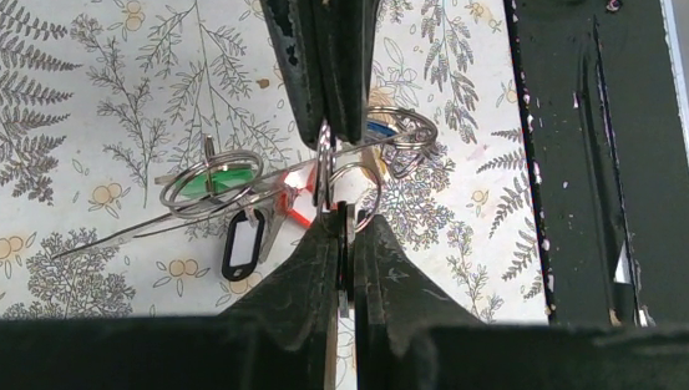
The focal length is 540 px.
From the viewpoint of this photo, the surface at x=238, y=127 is 33.1 centimeters away.
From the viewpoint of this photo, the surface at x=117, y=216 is 31.9 centimeters away.
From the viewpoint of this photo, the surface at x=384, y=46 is 34.7 centimeters away.
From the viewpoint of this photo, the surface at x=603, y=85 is 36.8 centimeters away.
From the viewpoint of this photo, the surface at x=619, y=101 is 36.9 centimeters away.
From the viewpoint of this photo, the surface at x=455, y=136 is 35.2 centimeters away.
